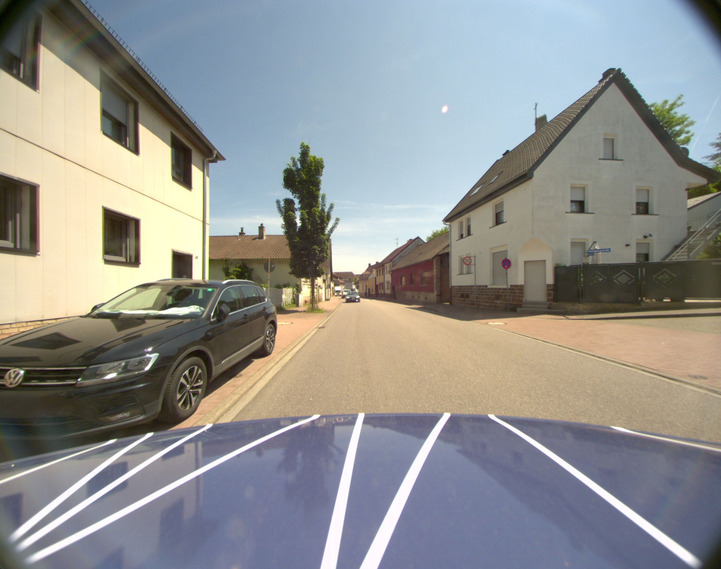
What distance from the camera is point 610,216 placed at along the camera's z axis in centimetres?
1297

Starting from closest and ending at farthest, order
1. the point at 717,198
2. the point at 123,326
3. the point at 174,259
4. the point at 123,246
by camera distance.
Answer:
1. the point at 123,326
2. the point at 123,246
3. the point at 174,259
4. the point at 717,198

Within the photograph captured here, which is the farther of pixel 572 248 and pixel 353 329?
pixel 572 248

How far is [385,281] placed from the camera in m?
47.2

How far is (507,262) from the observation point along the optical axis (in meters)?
14.0

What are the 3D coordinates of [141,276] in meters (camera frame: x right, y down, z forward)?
(-5.46, -0.28, 6.28)

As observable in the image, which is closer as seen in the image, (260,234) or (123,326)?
(123,326)

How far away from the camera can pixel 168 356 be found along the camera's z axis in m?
2.64

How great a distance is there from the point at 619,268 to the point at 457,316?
27.4ft

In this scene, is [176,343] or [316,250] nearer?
[176,343]

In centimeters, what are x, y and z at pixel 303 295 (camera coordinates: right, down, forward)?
(-486, 66, 2116)

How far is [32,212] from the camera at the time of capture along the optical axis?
409 centimetres

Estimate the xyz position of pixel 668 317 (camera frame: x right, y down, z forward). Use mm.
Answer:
(11383, 1112, 9394)

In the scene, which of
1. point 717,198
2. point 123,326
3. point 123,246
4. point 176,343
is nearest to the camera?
point 176,343

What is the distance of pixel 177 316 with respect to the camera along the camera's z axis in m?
4.31

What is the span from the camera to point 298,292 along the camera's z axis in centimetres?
2029

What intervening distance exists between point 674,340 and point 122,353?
11819mm

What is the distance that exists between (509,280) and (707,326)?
22.9 feet

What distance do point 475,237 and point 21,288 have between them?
19.4 metres

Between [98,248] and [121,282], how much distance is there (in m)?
0.85

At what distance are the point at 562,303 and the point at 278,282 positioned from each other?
18298 mm

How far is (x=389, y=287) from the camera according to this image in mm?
45444

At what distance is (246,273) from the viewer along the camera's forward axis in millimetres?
19801
